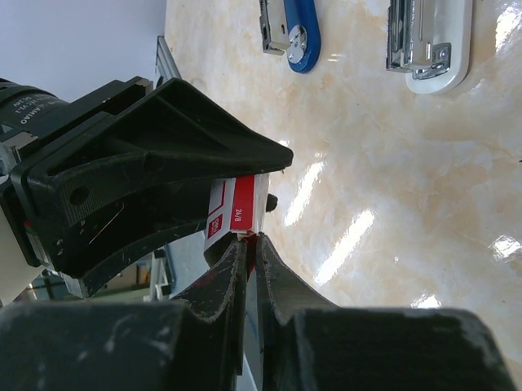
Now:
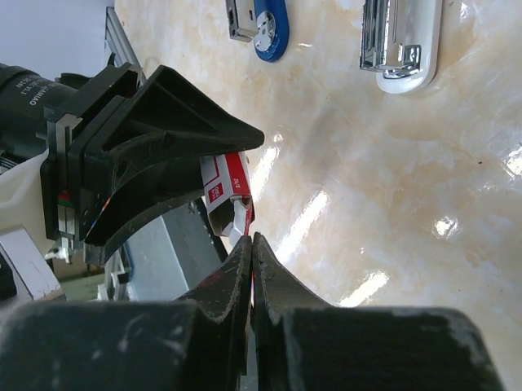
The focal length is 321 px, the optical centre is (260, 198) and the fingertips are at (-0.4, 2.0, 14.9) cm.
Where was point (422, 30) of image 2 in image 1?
[451, 28]
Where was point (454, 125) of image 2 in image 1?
[491, 122]
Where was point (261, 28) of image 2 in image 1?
[293, 41]
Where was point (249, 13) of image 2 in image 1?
[281, 27]
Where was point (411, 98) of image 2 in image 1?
[443, 97]
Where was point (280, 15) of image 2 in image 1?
[311, 28]
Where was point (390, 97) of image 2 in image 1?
[421, 98]
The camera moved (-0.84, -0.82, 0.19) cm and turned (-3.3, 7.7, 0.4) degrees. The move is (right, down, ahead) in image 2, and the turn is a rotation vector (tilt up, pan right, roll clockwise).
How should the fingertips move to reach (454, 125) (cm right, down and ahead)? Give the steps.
Match in image 1: (491, 122)
Lens distortion: small
Without the rotation = (491, 122) rotated by (3.3, -7.7, -0.4) degrees = (433, 108)
Disparity in x = 433 - 454 = -21 px
Pixels from centre = 433 - 260 = 173 px
Depth = (focal length × move right - pixels from centre × move ahead) / disparity = (321 × (-0.84) - 173 × 0.19) / (-21) = (-269.64 - 32.87) / (-21) = -302.51 / (-21) = 14.4 cm
Right of the camera = (x - centre x) × depth / focal length = (454 - 260) × 14.4 / 321 = 8.7 cm
Down from the camera = (y - centre y) × depth / focal length = (125 - 198) × 14.4 / 321 = -3.3 cm
From the fingertips = (right, down, depth) - fingertips = (8.7, -3.3, 14.4) - (-0.4, 2.0, 14.9) = (9.1, -5.3, -0.5) cm
Between the fingers? no
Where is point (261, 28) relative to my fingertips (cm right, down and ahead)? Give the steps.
Match in image 1: (293, 41)
Lens distortion: small, but there's too little parallax to triangulate reliably
Depth by eye ≈ 24.5 cm
Right of the camera = (x - centre x) × depth / focal length = (261 - 260) × 24.5 / 321 = 0.1 cm
Down from the camera = (y - centre y) × depth / focal length = (28 - 198) × 24.5 / 321 = -13.0 cm
From the fingertips = (right, down, depth) - fingertips = (0.1, -13.0, 24.5) - (-0.4, 2.0, 14.9) = (0.5, -15.0, 9.6) cm
Between the fingers? no
